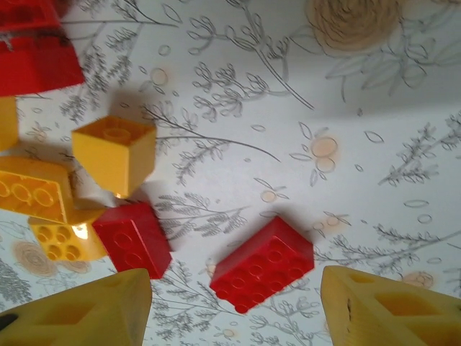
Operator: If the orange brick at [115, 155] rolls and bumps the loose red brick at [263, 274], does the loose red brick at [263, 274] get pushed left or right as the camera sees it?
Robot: Right
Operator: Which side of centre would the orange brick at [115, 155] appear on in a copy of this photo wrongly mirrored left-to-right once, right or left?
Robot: Right
